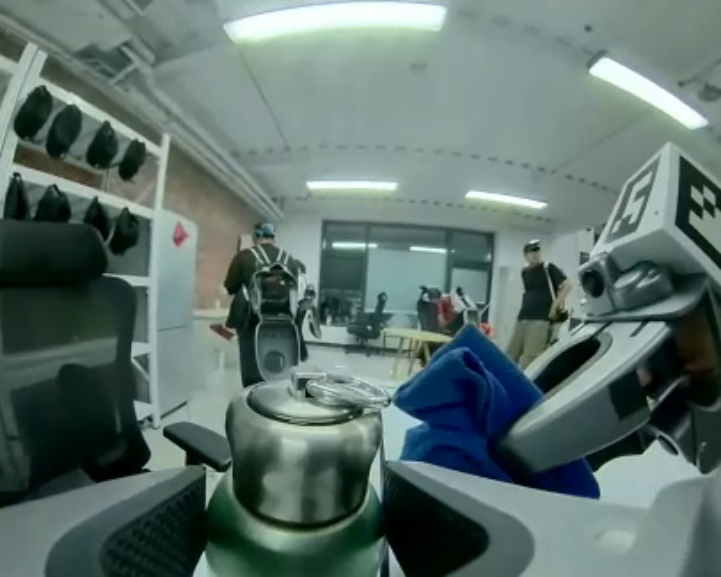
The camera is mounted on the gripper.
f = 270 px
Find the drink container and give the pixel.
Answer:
(292, 480)
